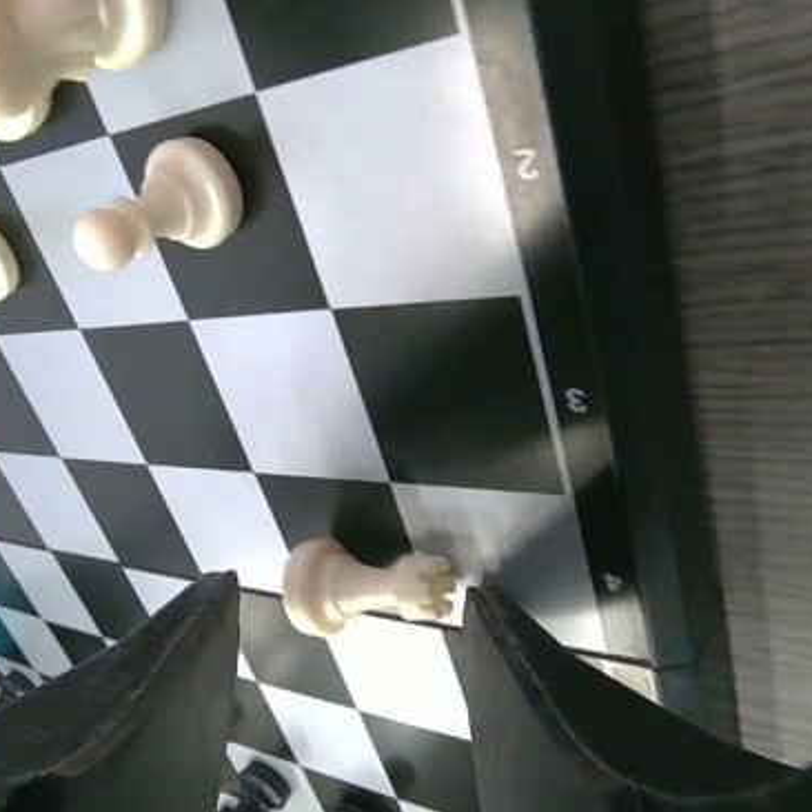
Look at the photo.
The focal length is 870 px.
Fingertips to the black-and-white chequered board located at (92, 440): how far?
7.6 cm.

